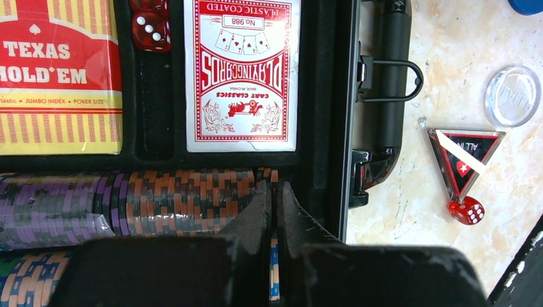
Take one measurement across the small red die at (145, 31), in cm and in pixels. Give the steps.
True size ≈ 1.9 cm
Endpoints: (132, 31), (170, 31)
Size in pixels = 170 - 132 = 38 px
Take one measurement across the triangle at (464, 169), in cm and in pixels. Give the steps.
True size ≈ 5.7 cm
Endpoints: (463, 199), (466, 131)
Size in pixels = √((466 - 463)² + (199 - 131)²) = 68 px
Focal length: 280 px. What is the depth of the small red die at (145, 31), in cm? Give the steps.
Depth = focal length × true size / size in pixels = 280 × 1.9 / 38 = 14.0 cm
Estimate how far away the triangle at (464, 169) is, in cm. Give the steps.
Depth = focal length × true size / size in pixels = 280 × 5.7 / 68 = 23.5 cm
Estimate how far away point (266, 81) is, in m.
0.161
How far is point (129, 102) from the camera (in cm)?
15.3
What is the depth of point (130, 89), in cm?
15.3
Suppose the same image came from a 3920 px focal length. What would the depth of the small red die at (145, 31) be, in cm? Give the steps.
Depth = focal length × true size / size in pixels = 3920 × 1.9 / 38 = 196.0 cm
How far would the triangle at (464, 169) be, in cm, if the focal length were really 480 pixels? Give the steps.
Depth = focal length × true size / size in pixels = 480 × 5.7 / 68 = 40.2 cm
